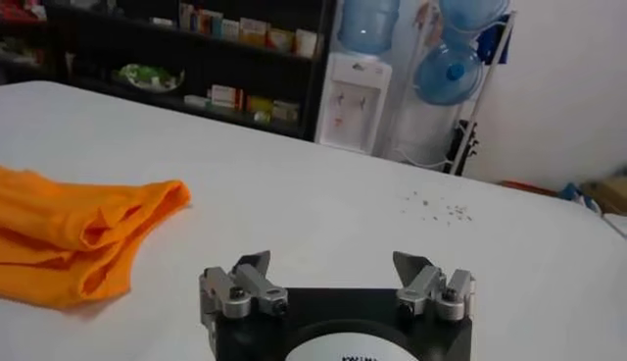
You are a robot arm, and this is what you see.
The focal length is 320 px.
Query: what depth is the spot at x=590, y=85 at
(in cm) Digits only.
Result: 169.3
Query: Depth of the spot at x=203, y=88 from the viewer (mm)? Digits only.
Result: 1987
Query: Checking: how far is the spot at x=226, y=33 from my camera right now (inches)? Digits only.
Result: 69.1
